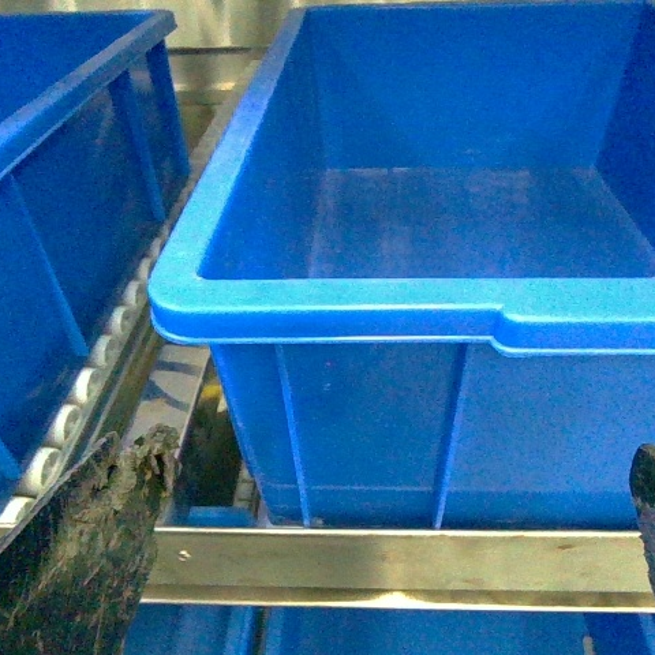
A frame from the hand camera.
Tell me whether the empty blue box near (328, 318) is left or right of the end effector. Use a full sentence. With the gripper as reference, the empty blue box near (328, 318) sits to the left.
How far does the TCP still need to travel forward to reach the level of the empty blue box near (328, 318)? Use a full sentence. The forward distance from the fingertips along the gripper's axis to the empty blue box near (328, 318) is 7.4 centimeters.
